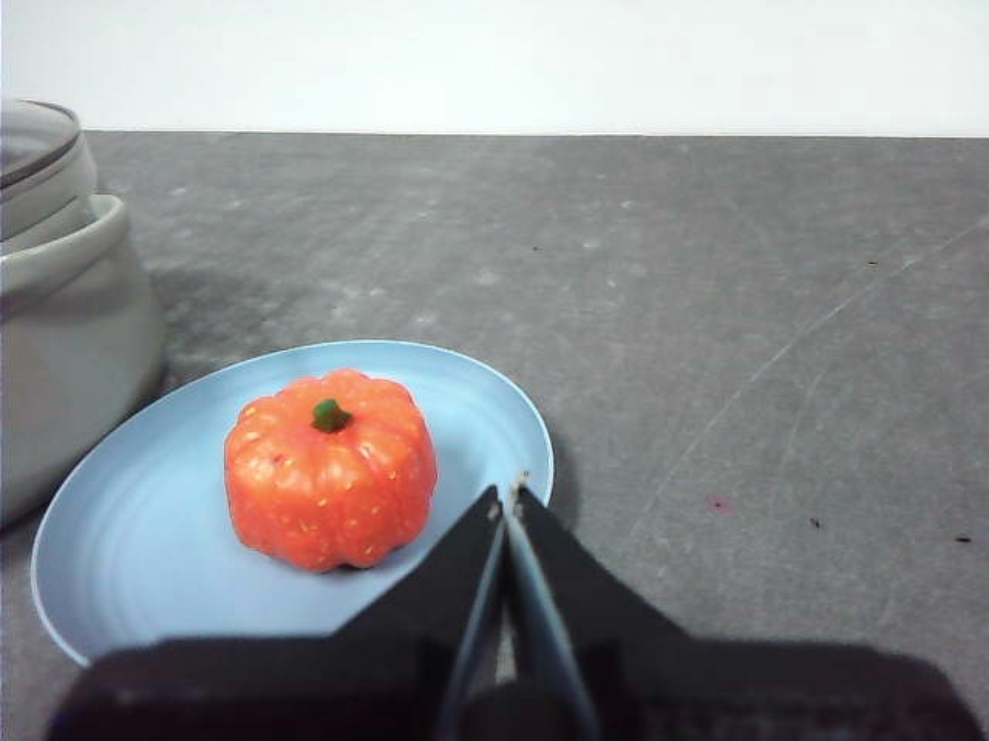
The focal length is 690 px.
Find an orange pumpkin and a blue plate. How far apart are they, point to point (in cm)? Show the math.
Orange pumpkin: at (328, 465), depth ≈ 24.0 cm
Blue plate: at (138, 539), depth ≈ 28.5 cm
Difference in the image plane ≈ 9.6 cm
Depth difference = 28.5 − 24.0 = 4.5 cm
Straight-line distance = √(difference in the image plane² + depth difference²) = √(9.6² + 4.5²) = 10.6 cm
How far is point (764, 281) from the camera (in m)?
0.443
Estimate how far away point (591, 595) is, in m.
0.088
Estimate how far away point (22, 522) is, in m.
0.301
